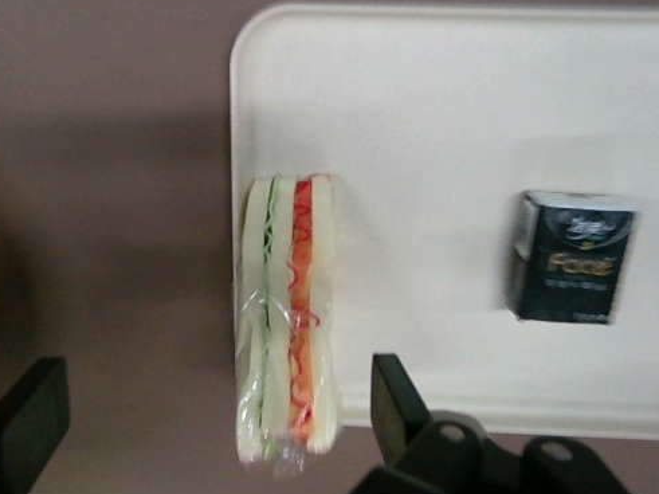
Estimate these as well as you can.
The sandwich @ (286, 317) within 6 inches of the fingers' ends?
yes
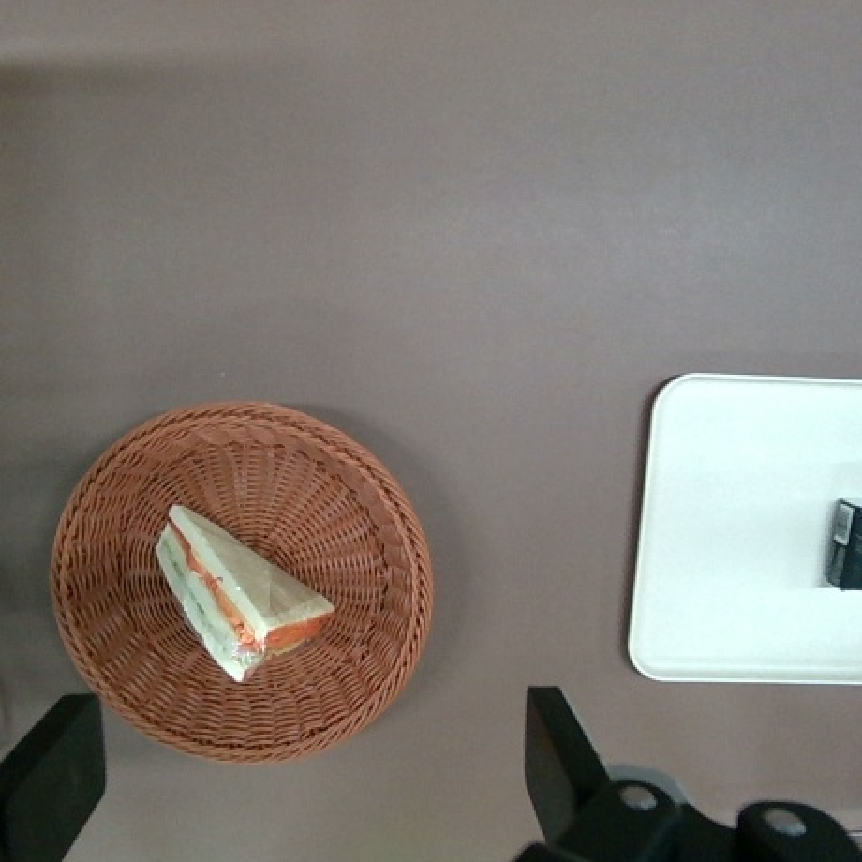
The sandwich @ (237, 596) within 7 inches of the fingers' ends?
no
